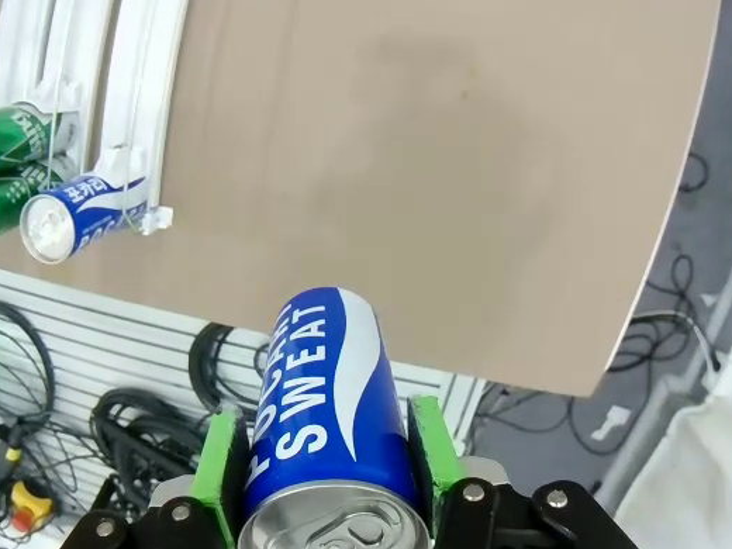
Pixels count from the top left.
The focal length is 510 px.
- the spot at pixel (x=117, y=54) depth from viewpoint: 40.2 centimetres
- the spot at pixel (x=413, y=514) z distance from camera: 11.2 centimetres
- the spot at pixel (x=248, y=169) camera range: 44.7 centimetres
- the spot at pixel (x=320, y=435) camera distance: 12.4 centimetres
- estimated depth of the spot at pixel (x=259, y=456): 12.6 centimetres
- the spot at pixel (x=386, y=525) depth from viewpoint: 11.2 centimetres
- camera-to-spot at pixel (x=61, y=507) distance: 80.0 centimetres
